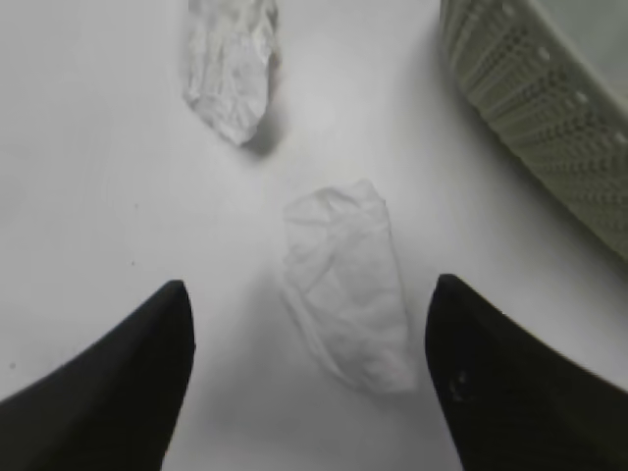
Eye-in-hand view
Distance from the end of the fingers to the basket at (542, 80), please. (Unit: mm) 77
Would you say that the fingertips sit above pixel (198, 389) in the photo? yes
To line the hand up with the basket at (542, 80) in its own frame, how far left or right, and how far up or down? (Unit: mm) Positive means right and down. [52, -56]
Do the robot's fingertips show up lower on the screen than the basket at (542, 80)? yes
